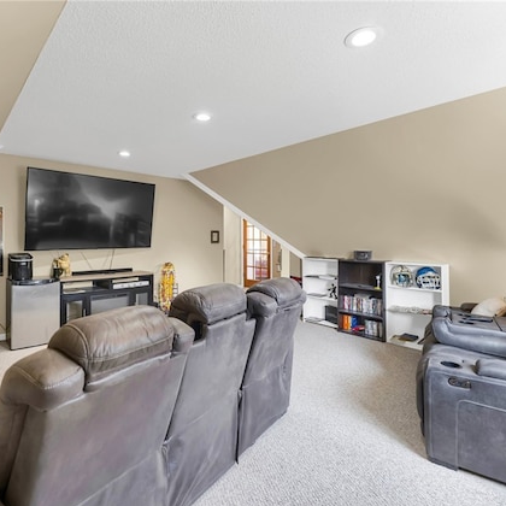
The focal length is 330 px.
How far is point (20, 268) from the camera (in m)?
4.023
